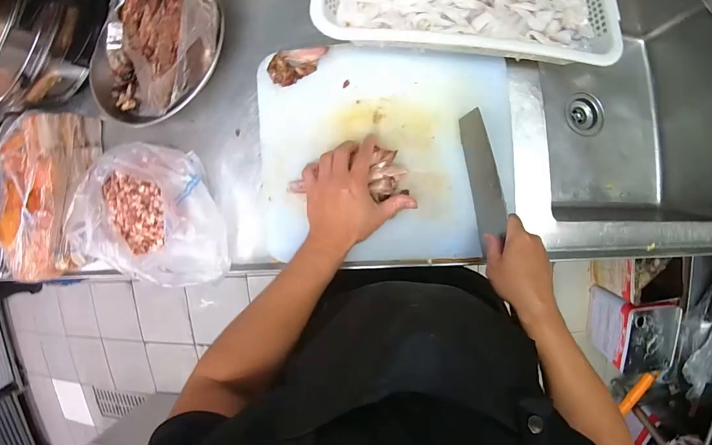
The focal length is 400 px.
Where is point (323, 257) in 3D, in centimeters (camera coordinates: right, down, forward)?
(-4.2, 4.5, 51.8)

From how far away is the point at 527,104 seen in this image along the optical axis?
598mm

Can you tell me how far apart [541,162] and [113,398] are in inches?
94.54

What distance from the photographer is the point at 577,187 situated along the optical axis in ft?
3.085

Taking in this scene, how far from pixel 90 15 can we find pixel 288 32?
388 millimetres

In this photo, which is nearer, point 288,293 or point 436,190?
point 288,293

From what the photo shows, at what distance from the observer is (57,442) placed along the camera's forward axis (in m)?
2.005

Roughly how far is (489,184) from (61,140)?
71.6cm

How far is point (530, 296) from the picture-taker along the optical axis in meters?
0.452

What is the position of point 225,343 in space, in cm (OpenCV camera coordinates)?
(-15.5, 14.2, 44.1)

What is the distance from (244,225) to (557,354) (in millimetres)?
527

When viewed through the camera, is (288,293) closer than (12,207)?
Yes

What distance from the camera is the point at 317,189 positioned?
548mm

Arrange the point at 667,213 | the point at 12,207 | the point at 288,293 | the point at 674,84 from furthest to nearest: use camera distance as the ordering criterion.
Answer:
the point at 667,213 > the point at 674,84 > the point at 12,207 > the point at 288,293

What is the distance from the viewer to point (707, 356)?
0.909 meters

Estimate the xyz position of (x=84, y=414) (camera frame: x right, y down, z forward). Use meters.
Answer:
(-1.715, 1.169, 1.859)

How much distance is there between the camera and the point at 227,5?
64.6 cm

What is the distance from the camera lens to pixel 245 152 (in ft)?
2.115

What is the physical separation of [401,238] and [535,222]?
228 millimetres

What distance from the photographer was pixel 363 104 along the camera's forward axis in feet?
1.957

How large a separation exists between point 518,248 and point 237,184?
461 mm

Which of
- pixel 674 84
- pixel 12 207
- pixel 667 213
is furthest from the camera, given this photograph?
pixel 667 213

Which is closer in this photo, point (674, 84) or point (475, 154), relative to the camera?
point (475, 154)
